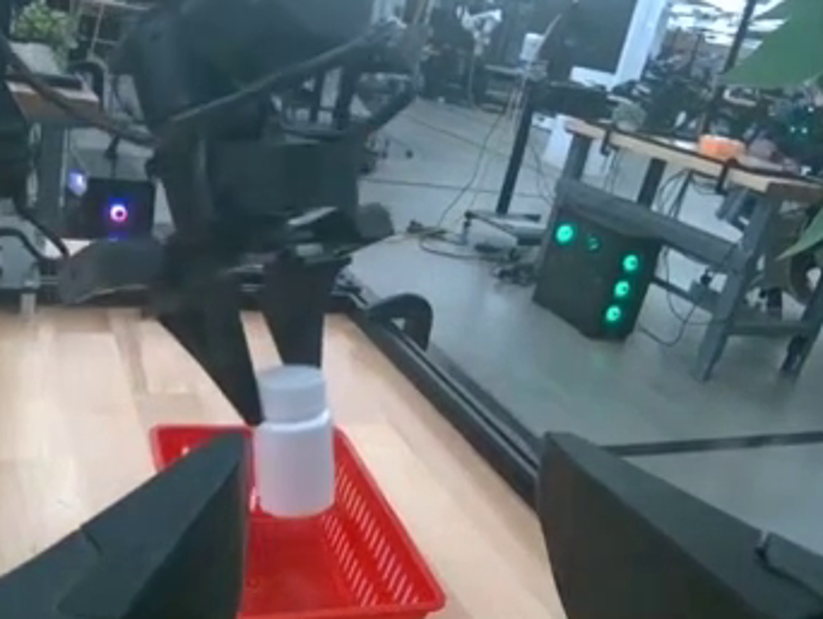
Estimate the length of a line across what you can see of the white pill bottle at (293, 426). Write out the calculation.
Actual span ≈ 7.9 cm
Endpoints: (293, 364), (293, 516)
Span in the image = 516 - 364 = 152 px
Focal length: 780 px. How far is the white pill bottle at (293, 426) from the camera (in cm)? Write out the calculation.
Distance = focal length · actual span / span in the image = 780 · 7.9 / 152 = 40.5 cm
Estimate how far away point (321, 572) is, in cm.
42.6
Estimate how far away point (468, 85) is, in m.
4.778
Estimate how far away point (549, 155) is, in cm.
476.2
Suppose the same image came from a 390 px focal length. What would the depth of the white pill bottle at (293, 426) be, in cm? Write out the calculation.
Distance = focal length · actual span / span in the image = 390 · 7.9 / 152 = 20.3 cm
